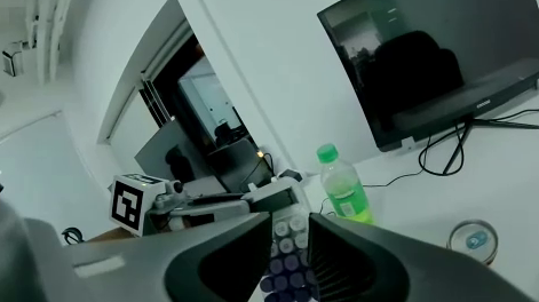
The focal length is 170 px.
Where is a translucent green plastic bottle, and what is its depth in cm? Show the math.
Pixel: (339, 177)
Edges: (327, 194), (358, 179)
Span in the image = sqrt((358 - 327)^2 + (194 - 179)^2) = 34 px
Real span ≈ 5.4 cm
Depth = focal length * real span / span in the image = 170 * 5.4 / 34 = 27.0 cm
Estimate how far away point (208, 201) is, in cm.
22.1
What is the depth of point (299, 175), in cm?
60.8
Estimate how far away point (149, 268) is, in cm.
3.8
